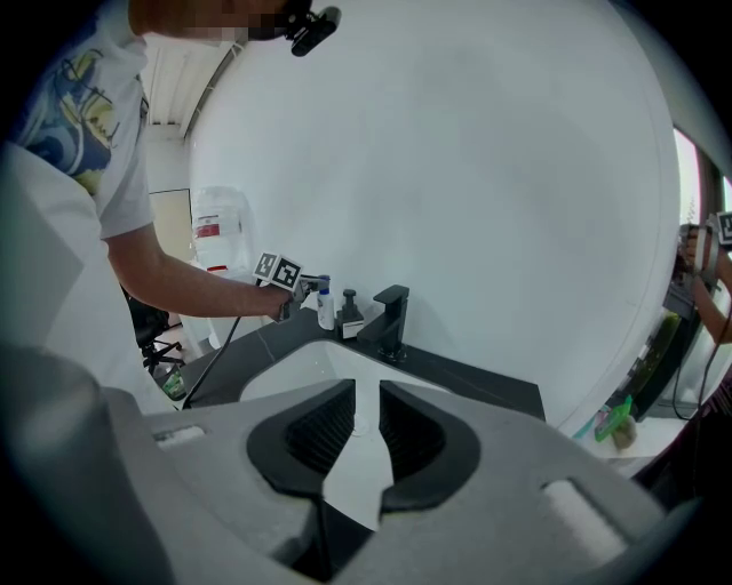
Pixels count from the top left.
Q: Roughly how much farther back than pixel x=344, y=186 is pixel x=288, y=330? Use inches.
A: 3.3
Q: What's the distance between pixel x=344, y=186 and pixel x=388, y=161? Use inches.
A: 5.3
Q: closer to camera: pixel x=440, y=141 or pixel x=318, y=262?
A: pixel x=440, y=141
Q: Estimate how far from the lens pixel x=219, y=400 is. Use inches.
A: 9.9
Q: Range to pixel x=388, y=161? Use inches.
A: 13.7
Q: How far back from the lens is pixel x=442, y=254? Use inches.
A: 14.2
